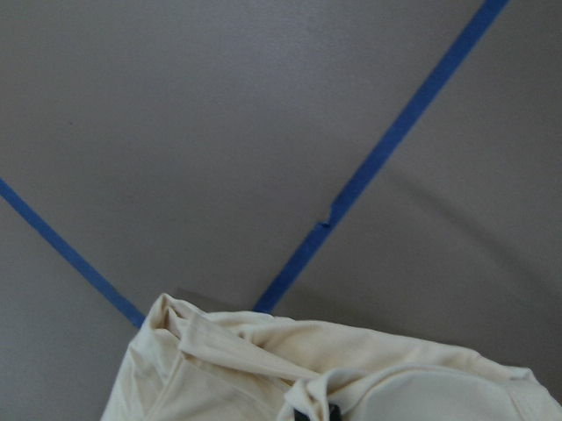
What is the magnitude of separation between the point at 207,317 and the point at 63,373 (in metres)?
0.127

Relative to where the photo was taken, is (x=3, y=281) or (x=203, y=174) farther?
(x=3, y=281)

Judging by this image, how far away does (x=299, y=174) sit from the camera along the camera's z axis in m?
0.238

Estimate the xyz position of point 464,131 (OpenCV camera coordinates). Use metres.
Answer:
(0.097, -0.042, 0.217)

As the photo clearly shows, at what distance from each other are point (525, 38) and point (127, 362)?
0.971ft

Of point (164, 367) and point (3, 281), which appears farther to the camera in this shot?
point (3, 281)

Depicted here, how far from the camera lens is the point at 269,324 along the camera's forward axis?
23.4 centimetres

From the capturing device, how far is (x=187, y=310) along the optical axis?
247 mm

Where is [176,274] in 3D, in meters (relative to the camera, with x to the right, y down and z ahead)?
(-0.067, 0.042, 0.258)

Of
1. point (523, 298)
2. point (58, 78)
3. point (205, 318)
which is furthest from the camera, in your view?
point (58, 78)

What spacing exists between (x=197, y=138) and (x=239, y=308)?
0.359ft

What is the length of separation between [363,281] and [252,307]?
0.069m

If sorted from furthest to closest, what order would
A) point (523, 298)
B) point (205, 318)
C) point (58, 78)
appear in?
point (58, 78) > point (205, 318) > point (523, 298)

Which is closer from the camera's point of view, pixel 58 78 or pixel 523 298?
pixel 523 298

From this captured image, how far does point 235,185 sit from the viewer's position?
0.819 feet

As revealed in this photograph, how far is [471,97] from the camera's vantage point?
0.712ft

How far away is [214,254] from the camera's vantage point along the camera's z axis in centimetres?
25.2

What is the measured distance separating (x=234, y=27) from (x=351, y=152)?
10.8cm

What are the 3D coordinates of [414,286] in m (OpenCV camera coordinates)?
(0.072, 0.042, 0.221)

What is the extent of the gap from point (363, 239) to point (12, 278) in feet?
0.855

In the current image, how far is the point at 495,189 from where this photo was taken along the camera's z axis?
21.1 centimetres

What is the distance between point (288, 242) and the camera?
239 millimetres

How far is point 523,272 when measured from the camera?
0.206 meters
